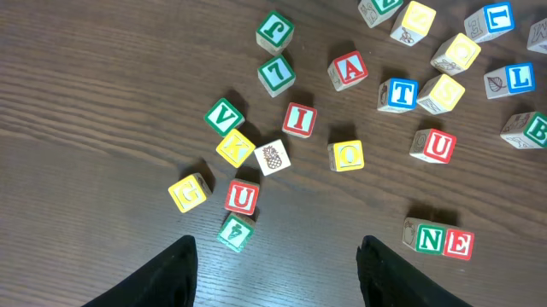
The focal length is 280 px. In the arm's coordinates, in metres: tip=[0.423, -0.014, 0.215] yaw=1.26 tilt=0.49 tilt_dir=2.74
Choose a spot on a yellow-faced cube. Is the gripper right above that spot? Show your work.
Yellow-faced cube: at (236, 147)
Where the gripper would land: (264, 189)
Offset right in the image ≈ -0.030 m
Offset up in the image ≈ 0.046 m
Image right, in the arm's axes = (cos(yaw), sin(yaw)) = (cos(1.26), sin(1.26)) = (0.306, 0.952)
Image up, in the arm's axes = (-sin(yaw), cos(yaw)) = (-0.952, 0.306)
Move = offset right × image right + offset up × image up = -0.030 × (0.306, 0.952) + 0.046 × (-0.952, 0.306) = (-0.053, -0.014) m
New position = tip + move = (0.423, -0.014) + (-0.053, -0.014) = (0.370, -0.028) m
Length of the move = √((-0.053)² + (-0.014)²) = 0.055 m
Lined up (within 0.02 m)? 0.055 ≥ 0.02, so no
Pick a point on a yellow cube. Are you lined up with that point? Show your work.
Yellow cube: at (189, 191)
Where the gripper would land: (264, 189)
Offset right in the image ≈ -0.077 m
Offset up in the image ≈ 0.001 m
Image right, in the arm's axes = (cos(yaw), sin(yaw)) = (cos(1.26), sin(1.26)) = (0.306, 0.952)
Image up, in the arm's axes = (-sin(yaw), cos(yaw)) = (-0.952, 0.306)
Move = offset right × image right + offset up × image up = -0.077 × (0.306, 0.952) + 0.001 × (-0.952, 0.306) = (-0.025, -0.073) m
New position = tip + move = (0.423, -0.014) + (-0.025, -0.073) = (0.398, -0.087) m
Length of the move = √((-0.025)² + (-0.073)²) = 0.077 m
Lined up (within 0.02 m)? 0.077 ≥ 0.02, so no
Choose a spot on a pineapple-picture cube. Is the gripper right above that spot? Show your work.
Pineapple-picture cube: at (272, 157)
Where the gripper would land: (264, 189)
Offset right in the image ≈ 0.007 m
Offset up in the image ≈ 0.037 m
Image right, in the arm's axes = (cos(yaw), sin(yaw)) = (cos(1.26), sin(1.26)) = (0.306, 0.952)
Image up, in the arm's axes = (-sin(yaw), cos(yaw)) = (-0.952, 0.306)
Move = offset right × image right + offset up × image up = 0.007 × (0.306, 0.952) + 0.037 × (-0.952, 0.306) = (-0.033, 0.018) m
New position = tip + move = (0.423, -0.014) + (-0.033, 0.018) = (0.390, 0.004) m
Length of the move = √((-0.033)² + 0.018²) = 0.038 m
Lined up (within 0.02 m)? 0.038 ≥ 0.02, so no
